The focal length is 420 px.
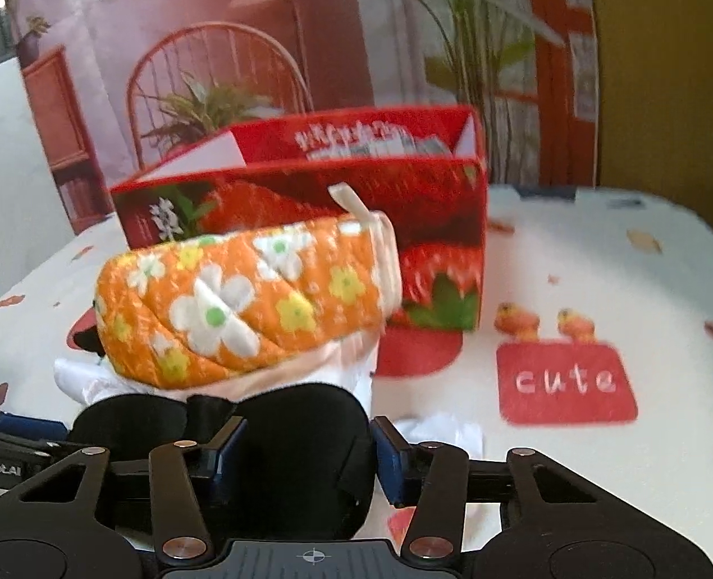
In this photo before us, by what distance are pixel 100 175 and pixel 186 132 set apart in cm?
27.7

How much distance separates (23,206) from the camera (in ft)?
3.066

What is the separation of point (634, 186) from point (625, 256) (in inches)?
12.85

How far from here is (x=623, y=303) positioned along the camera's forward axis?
30.2 cm

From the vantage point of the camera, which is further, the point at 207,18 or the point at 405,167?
the point at 207,18

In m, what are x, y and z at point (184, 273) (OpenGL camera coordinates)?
(-0.100, 0.011, -0.231)

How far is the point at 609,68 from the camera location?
0.518m

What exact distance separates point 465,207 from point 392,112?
238 millimetres

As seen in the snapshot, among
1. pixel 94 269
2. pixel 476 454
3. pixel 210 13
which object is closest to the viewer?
pixel 476 454

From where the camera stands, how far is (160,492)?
65 millimetres

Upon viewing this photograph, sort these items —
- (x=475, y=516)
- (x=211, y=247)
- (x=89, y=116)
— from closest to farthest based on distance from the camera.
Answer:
(x=475, y=516) < (x=211, y=247) < (x=89, y=116)

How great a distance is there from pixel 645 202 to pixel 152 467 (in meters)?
0.652

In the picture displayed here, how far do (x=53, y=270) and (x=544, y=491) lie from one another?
2.162 feet

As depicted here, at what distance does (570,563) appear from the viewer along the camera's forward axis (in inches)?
1.85

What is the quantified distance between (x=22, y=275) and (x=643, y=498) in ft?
4.717

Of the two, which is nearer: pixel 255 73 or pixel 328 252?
pixel 328 252

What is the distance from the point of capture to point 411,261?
0.278 metres

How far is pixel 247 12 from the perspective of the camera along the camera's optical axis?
1.980 feet

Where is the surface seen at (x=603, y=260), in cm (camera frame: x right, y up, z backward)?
(24.7, 3.3, -36.6)

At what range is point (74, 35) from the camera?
0.642 m

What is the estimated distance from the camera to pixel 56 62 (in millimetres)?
677

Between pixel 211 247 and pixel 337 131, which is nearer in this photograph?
pixel 211 247

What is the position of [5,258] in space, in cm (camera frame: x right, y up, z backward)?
(-104.0, 12.0, -93.1)
